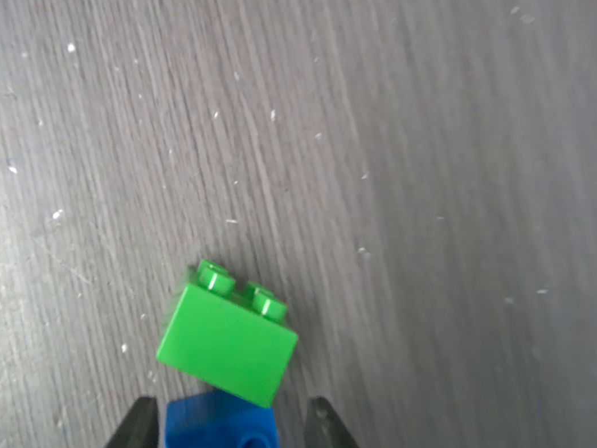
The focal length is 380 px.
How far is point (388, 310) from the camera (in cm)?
13.5
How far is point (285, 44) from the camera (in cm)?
13.4
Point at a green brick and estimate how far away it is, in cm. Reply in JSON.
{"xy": [229, 342], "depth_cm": 9.7}
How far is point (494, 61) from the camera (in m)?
0.14
